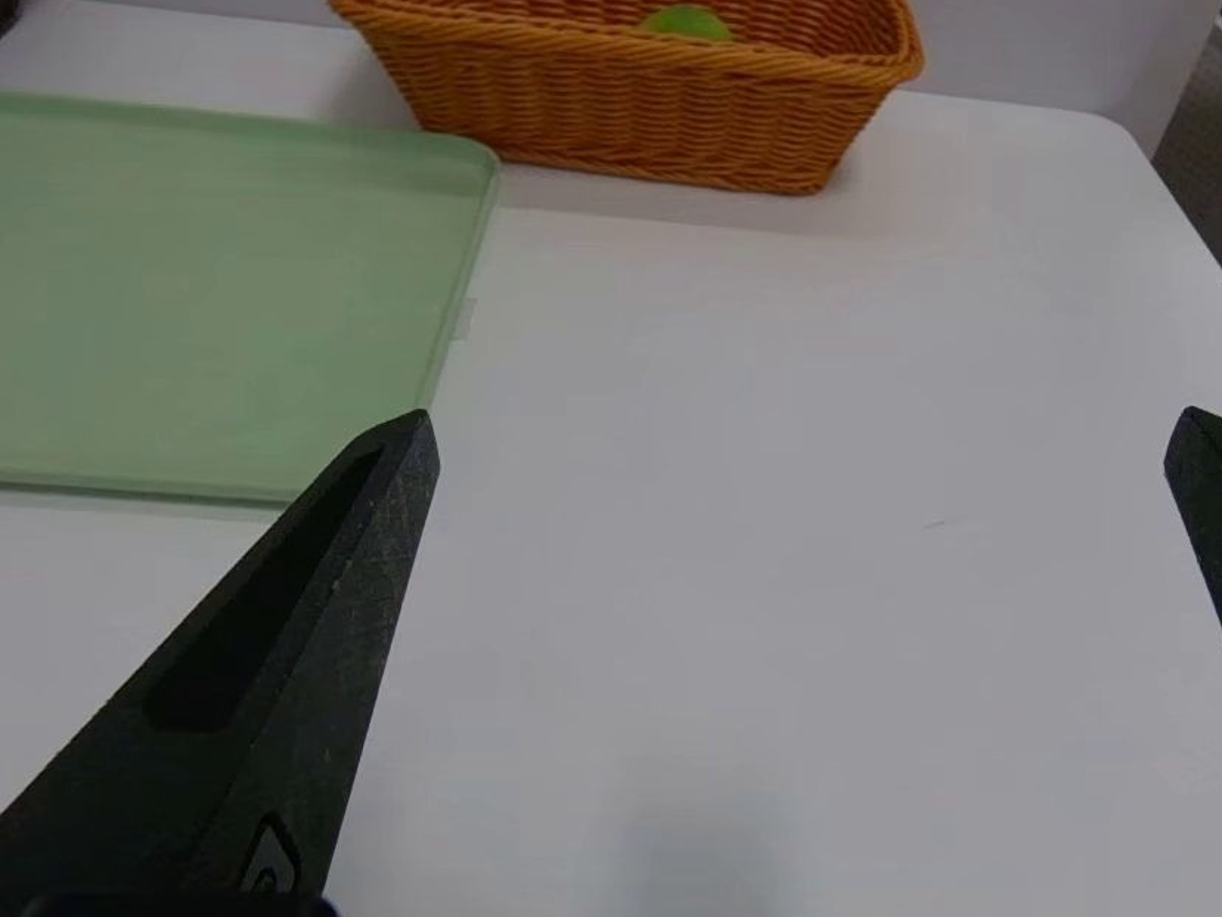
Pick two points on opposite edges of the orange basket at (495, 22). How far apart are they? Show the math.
Physical size ≈ 26.4 cm
Edge pixels: (385, 68), (920, 68)
Apparent size = 920 - 385 = 535 px
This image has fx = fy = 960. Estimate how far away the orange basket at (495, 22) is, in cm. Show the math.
Depth = focal length · physical size / apparent size = 960 · 26.4 / 535 = 47.4 cm
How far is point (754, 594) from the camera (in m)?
0.332
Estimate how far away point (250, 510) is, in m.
0.332
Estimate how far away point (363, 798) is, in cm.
26.4
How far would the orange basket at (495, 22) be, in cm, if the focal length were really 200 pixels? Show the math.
Depth = focal length · physical size / apparent size = 200 · 26.4 / 535 = 9.9 cm
